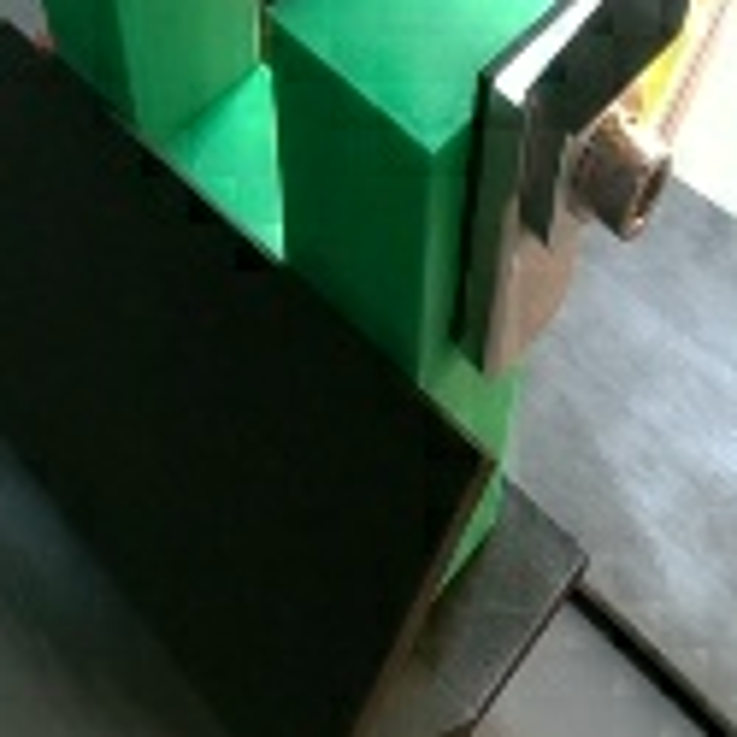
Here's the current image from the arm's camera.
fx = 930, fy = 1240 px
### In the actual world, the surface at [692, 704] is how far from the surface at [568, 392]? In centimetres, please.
11.3 centimetres.

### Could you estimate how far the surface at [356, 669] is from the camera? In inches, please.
5.2 inches.

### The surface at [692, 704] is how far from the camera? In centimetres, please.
32.7 centimetres.

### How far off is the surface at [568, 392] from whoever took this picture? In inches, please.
15.7 inches.

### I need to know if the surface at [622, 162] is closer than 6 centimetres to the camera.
No.

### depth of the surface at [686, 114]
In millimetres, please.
580 millimetres.

